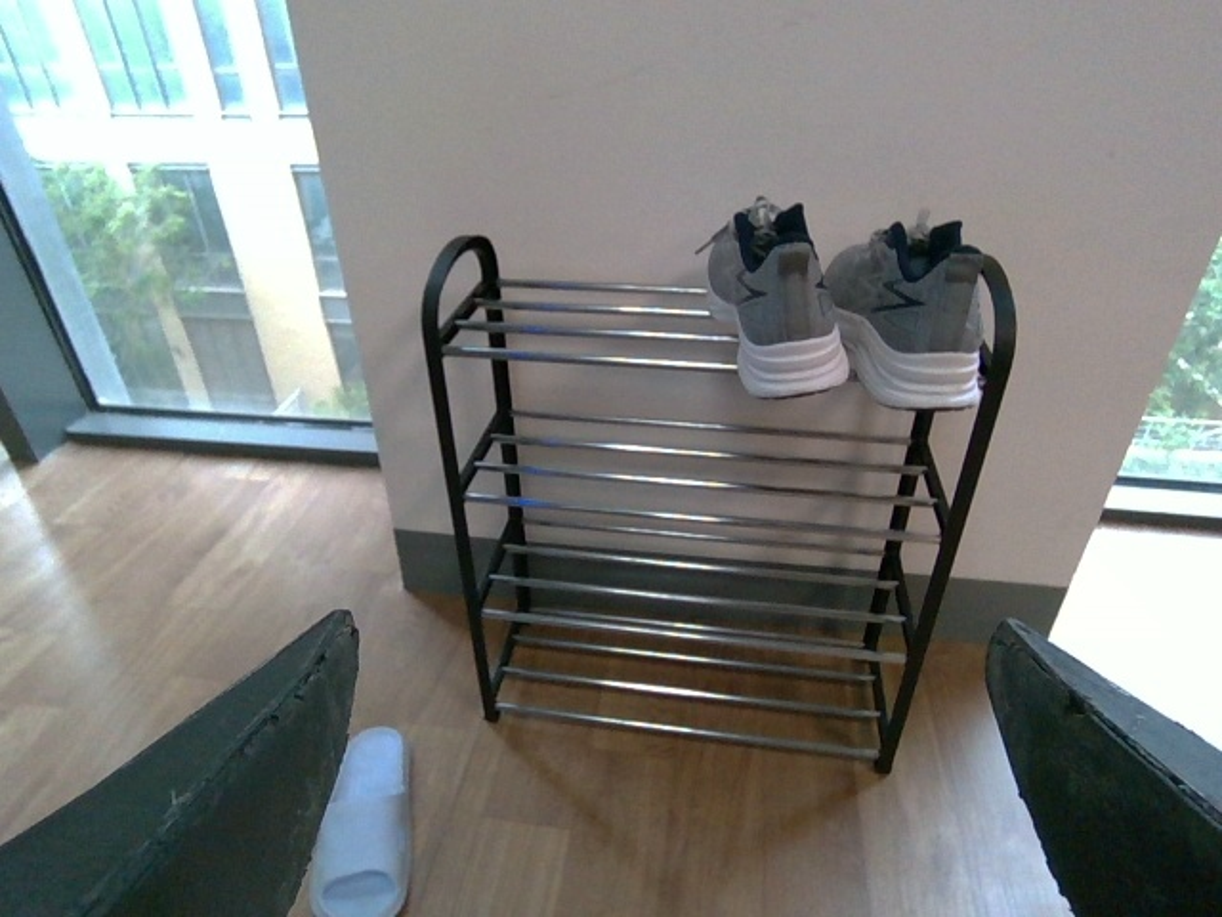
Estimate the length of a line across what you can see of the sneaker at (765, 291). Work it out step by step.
Real span ≈ 14.8 cm
Edge pixels: (741, 213), (799, 395)
Span in pixels = sqrt((799 - 741)^2 + (395 - 213)^2) = 191 px
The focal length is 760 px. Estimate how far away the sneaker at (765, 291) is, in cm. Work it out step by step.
Depth = focal length * real span / span in pixels = 760 * 14.8 / 191 = 58.9 cm
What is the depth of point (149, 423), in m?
1.521
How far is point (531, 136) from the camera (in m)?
0.687
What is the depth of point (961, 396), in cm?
54.2
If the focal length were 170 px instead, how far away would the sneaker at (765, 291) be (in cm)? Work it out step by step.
Depth = focal length * real span / span in pixels = 170 * 14.8 / 191 = 13.2 cm
